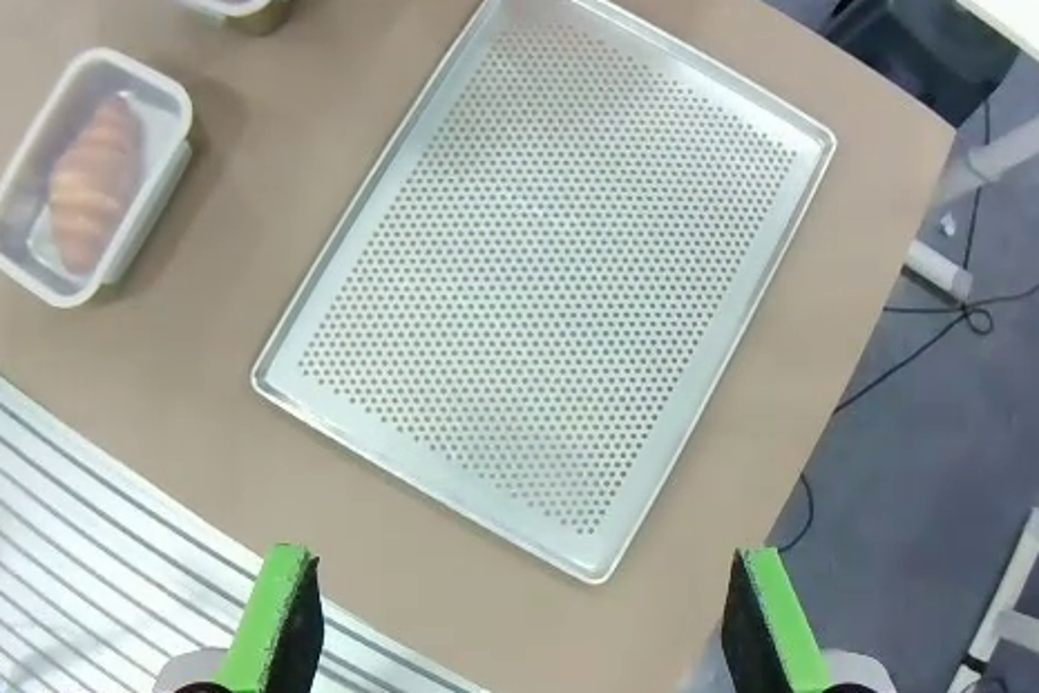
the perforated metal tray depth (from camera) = 610 mm
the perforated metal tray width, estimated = 309 mm
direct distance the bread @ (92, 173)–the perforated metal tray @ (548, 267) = 372 mm
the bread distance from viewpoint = 574 mm
